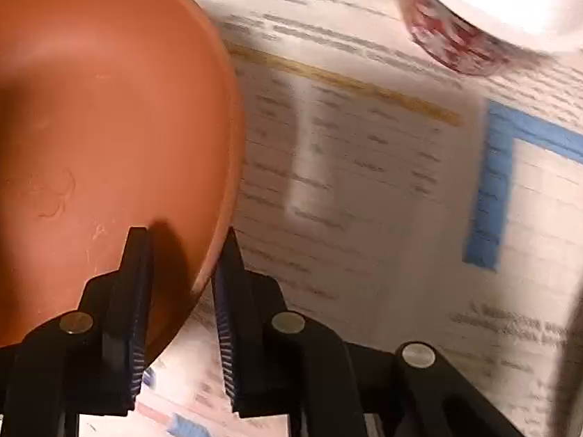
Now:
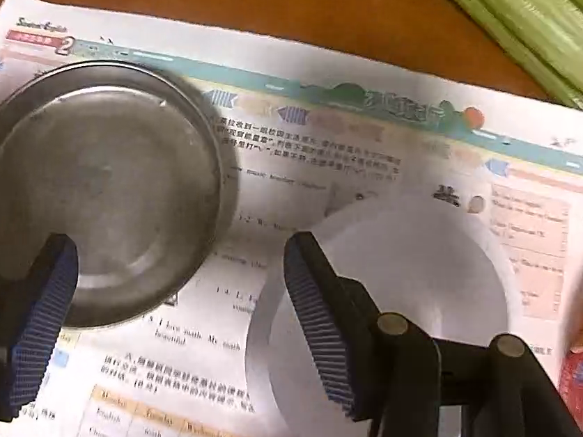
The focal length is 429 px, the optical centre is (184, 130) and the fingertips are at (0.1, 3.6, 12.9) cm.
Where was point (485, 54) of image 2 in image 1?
out of view
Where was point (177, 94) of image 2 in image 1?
out of view
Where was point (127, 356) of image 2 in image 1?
[252, 13]
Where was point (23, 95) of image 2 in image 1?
out of view
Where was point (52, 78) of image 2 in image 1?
out of view
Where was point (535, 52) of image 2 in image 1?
out of view
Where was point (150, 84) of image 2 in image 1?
out of view
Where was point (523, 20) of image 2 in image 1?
out of view
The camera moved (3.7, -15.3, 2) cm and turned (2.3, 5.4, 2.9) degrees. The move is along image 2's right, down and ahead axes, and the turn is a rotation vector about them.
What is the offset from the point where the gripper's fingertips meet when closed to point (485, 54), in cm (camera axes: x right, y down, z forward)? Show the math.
In image 1: out of view, so can't triangulate
Depth by eye ≈ 21.8 cm
Right of the camera ≈ 19.0 cm
Down from the camera ≈ -4.8 cm
Offset = (right, down, depth) - fingertips = (19.0, -4.8, 21.8) - (0.1, 3.6, 12.9) = (18.9, -8.4, 8.9) cm
If I closed now, would that point be between the fingertips? no
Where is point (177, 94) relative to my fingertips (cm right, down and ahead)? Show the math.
In image 1: out of view, so can't triangulate
Depth by eye ≈ 21.9 cm
Right of the camera = (x - centre x) × depth / focal length = (177 - 184) × 21.9 / 429 = -0.4 cm
Down from the camera = (y - centre y) × depth / focal length = (94 - 130) × 21.9 / 429 = -1.8 cm
Offset = (right, down, depth) - fingertips = (-0.4, -1.8, 21.9) - (0.1, 3.6, 12.9) = (-0.5, -5.4, 9.0) cm
If I closed now, would that point be between the fingertips? no
